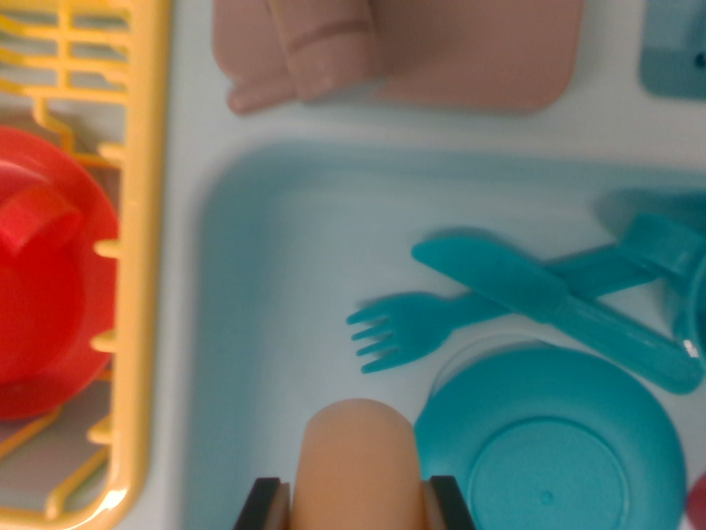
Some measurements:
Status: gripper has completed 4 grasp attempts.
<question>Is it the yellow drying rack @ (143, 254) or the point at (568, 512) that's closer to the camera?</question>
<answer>Between the yellow drying rack @ (143, 254) and the point at (568, 512), the one closer to the camera is the yellow drying rack @ (143, 254).</answer>
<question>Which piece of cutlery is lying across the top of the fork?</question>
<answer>The teal knife.</answer>
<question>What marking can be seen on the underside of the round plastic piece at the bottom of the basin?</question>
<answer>It has a raised circular ring with a small dot in the middle.</answer>
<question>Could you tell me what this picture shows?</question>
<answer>It shows a toy kitchen sink seen from above, with plastic cutlery and dishes in the basin and a yellow rack holding a red dish on the left.</answer>
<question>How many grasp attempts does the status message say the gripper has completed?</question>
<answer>The gripper has completed 4 grasp attempts.</answer>
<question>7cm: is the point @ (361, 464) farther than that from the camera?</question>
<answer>yes</answer>
